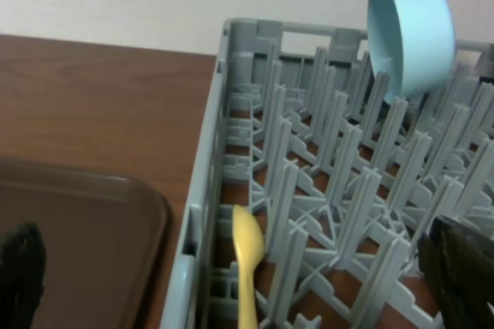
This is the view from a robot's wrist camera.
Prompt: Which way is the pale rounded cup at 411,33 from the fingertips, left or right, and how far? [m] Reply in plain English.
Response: With respect to the gripper tips, the lateral displacement of the pale rounded cup at 411,33 is 0.147 m right.

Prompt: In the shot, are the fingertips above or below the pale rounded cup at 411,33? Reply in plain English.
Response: The fingertips appear below the pale rounded cup at 411,33 in the shot.

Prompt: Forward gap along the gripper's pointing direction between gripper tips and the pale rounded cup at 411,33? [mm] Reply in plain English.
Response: Depth-wise, along the approach, the pale rounded cup at 411,33 lies in front of the fingers by 240 mm.

